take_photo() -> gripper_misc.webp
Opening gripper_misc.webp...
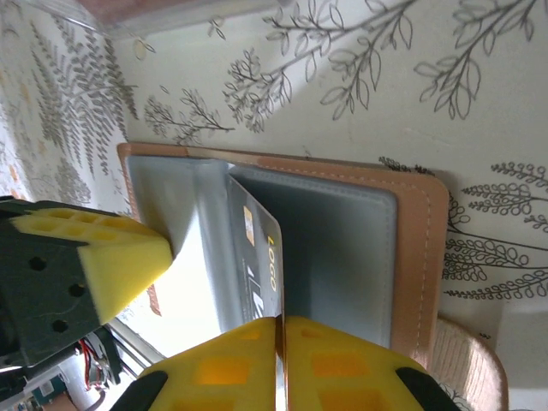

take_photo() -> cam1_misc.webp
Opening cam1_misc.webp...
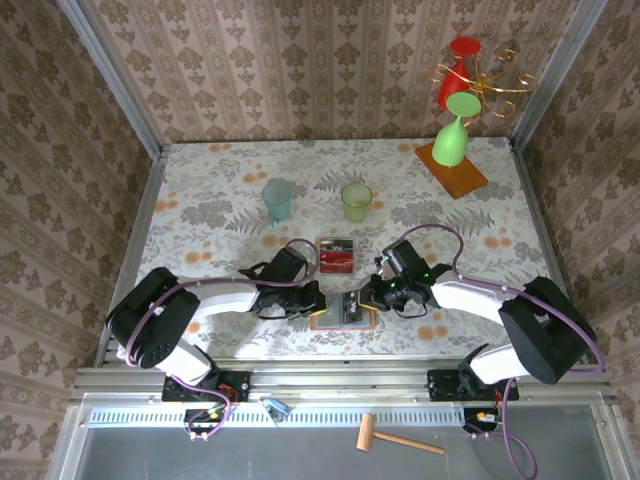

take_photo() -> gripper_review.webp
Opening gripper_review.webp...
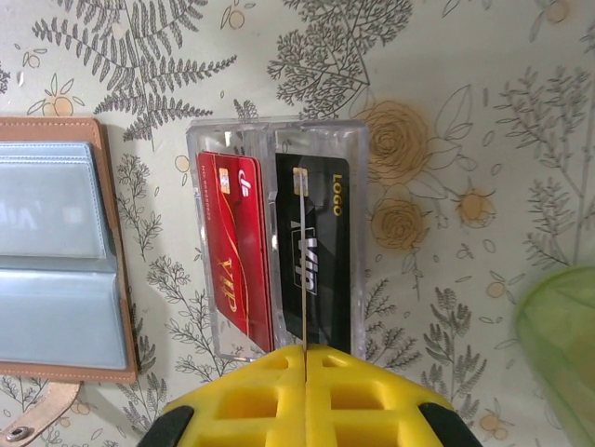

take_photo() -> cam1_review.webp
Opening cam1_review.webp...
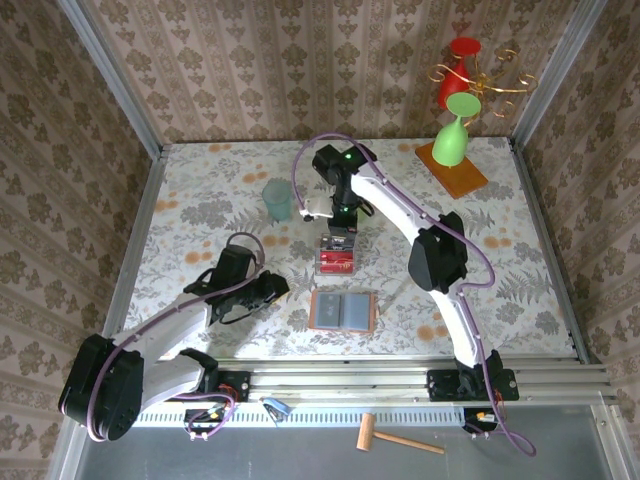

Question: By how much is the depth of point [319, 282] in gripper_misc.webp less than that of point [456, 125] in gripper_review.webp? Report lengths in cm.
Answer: 6.6

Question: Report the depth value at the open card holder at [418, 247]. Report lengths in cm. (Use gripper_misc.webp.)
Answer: 8.3

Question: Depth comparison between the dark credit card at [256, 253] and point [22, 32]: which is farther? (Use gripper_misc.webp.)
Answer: point [22, 32]

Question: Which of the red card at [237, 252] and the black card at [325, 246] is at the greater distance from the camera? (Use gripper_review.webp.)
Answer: red card

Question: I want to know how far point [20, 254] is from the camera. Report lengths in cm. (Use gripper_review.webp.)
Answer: 20.1

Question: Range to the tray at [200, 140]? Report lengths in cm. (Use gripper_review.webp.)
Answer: 17.8

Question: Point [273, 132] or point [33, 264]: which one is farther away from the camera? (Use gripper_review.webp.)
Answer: point [33, 264]

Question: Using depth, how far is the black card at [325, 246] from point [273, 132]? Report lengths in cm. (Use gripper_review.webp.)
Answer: 4.7

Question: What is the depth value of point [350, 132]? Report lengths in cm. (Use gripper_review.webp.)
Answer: 11.7

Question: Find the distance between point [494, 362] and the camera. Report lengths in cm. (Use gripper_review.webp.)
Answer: 20.6

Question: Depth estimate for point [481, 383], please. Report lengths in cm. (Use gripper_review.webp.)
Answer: 21.1

